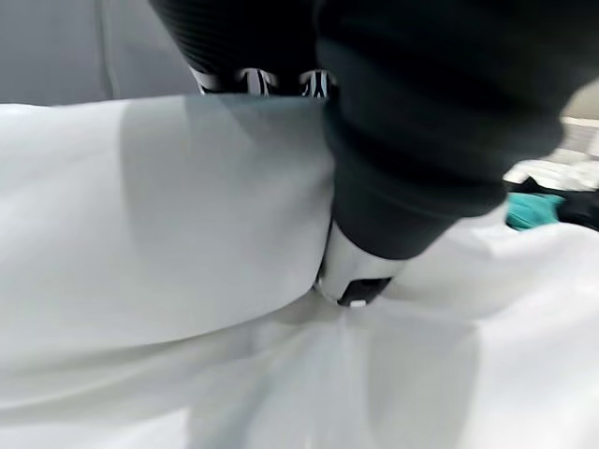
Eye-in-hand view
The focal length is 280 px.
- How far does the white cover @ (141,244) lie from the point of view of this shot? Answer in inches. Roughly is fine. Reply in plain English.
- From the lens, the white cover @ (141,244) is about 4 in away.
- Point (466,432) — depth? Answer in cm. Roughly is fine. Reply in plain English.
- The distance from the camera to point (466,432) is 11 cm.
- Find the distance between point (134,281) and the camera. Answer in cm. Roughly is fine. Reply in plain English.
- The range from the camera to point (134,281) is 10 cm.
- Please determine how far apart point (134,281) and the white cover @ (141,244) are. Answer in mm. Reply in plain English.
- The distance separating point (134,281) and the white cover @ (141,244) is roughly 13 mm.
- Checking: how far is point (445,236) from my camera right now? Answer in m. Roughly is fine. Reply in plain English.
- In this image, the depth of point (445,236) is roughly 0.15 m.
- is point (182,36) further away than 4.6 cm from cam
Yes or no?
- Yes.
